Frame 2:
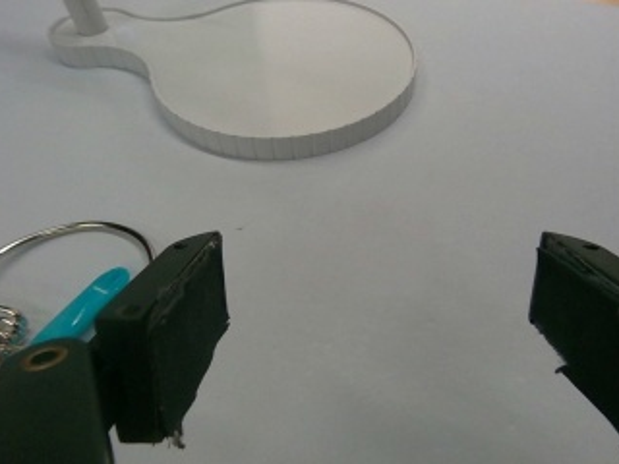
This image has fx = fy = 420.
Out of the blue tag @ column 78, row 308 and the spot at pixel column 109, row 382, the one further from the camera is the blue tag @ column 78, row 308.
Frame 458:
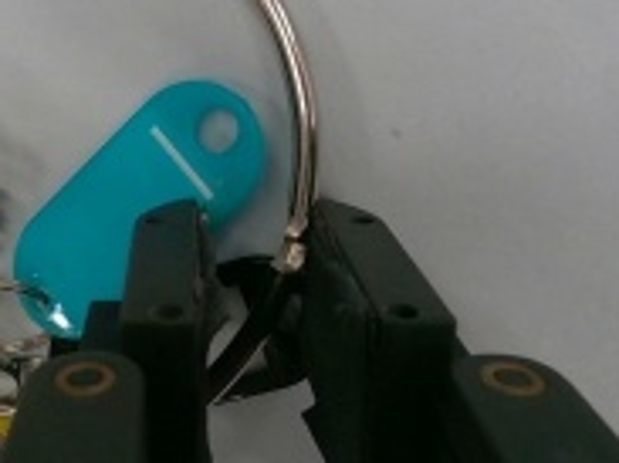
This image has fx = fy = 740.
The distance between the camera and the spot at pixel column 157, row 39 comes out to 11.0 centimetres.
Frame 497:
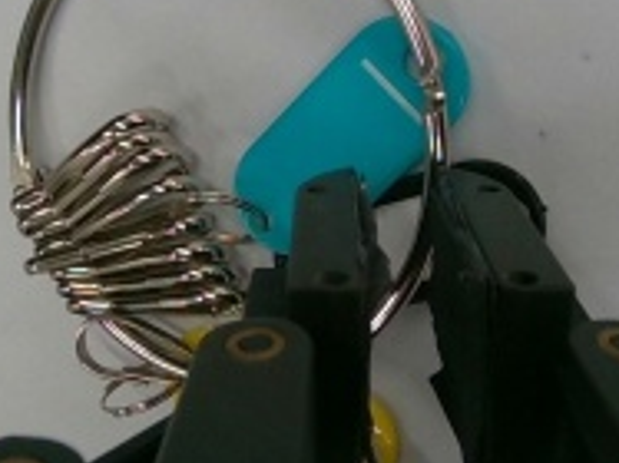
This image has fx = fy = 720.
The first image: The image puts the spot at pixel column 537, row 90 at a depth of 25.5 centimetres.
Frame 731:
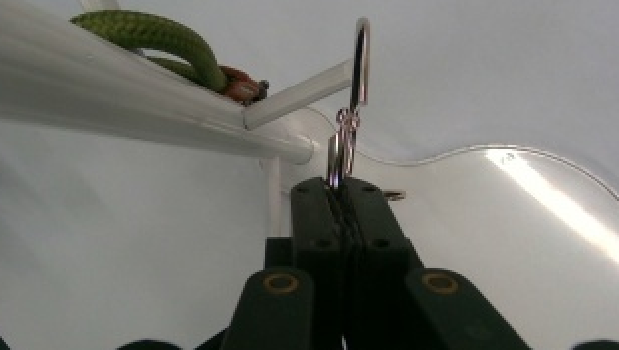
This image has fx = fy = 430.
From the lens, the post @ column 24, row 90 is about 7.1 centimetres away.
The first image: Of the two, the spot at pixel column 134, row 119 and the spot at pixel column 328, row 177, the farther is the spot at pixel column 134, row 119.
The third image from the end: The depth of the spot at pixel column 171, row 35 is 10.9 centimetres.
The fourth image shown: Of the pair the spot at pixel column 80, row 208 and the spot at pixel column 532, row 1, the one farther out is the spot at pixel column 80, row 208.
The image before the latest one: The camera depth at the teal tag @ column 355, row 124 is 11.8 centimetres.
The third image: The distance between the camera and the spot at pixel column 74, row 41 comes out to 13.8 centimetres.
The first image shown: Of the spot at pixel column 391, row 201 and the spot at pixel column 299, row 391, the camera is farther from the spot at pixel column 391, row 201.
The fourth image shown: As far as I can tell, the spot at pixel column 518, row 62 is 26.1 centimetres from the camera.
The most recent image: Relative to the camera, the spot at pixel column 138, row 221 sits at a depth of 31.6 centimetres.
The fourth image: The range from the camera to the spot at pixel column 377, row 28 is 28.0 centimetres.
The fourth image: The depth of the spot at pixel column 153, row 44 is 10.4 centimetres.
